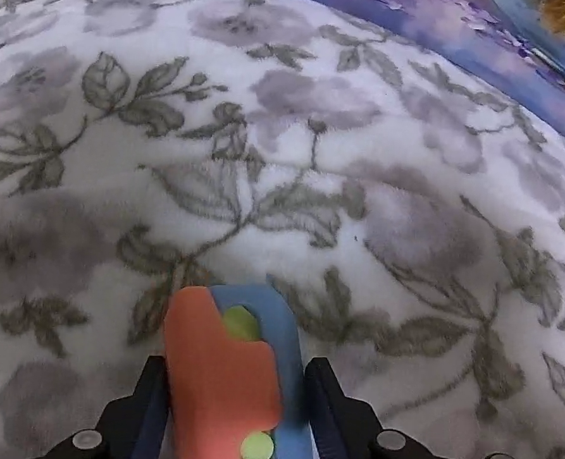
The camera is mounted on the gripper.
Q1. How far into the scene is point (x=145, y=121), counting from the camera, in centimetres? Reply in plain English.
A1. In this image, the depth of point (x=145, y=121) is roughly 16.9 cm.

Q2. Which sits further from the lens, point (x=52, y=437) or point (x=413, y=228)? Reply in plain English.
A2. Comparing how far point (x=413, y=228) and point (x=52, y=437) are from the camera, the farther is point (x=413, y=228).

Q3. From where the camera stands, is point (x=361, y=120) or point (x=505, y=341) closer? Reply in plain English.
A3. Weighing point (x=361, y=120) against point (x=505, y=341) for camera distance, the nearer is point (x=505, y=341).

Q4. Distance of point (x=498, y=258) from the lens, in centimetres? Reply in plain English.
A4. Point (x=498, y=258) sits 16.1 cm from the camera.

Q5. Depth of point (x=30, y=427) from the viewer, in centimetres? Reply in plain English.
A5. The estimated depth of point (x=30, y=427) from the camera is 10.1 cm.

